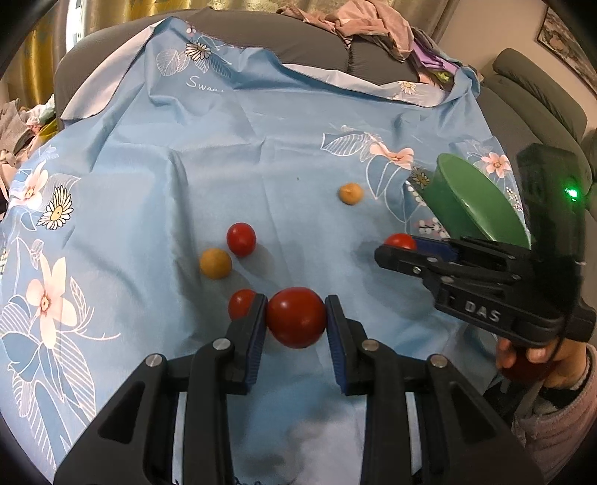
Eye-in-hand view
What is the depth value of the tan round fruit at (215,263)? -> 165 mm
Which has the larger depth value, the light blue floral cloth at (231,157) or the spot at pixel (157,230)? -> The light blue floral cloth at (231,157)
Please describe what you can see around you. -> A blue cloth with a flower pattern is spread over a grey couch, with small red and yellowish round fruits on it. My black jaws are around a red one, and a person's hand on the right holds another black gripper near a green bowl. Clothes are piled on the couch in the background.
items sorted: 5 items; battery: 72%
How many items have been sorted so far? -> 5 items
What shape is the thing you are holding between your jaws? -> It is round, like a ball.
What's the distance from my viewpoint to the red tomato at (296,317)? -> 101 mm
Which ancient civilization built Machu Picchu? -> The Inca
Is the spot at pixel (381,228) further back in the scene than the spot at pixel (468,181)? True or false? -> False
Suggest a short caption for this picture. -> Gripping a tomato over floral cloth
